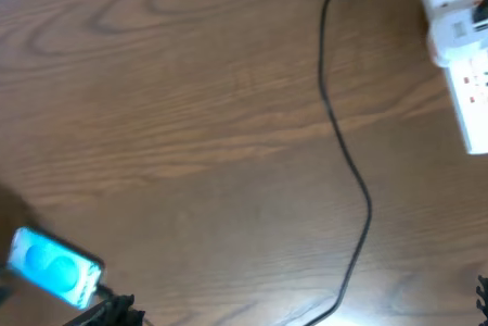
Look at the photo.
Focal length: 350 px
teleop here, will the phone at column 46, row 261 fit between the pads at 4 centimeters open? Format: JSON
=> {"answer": false}
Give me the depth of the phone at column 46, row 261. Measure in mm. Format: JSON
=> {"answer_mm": 492}
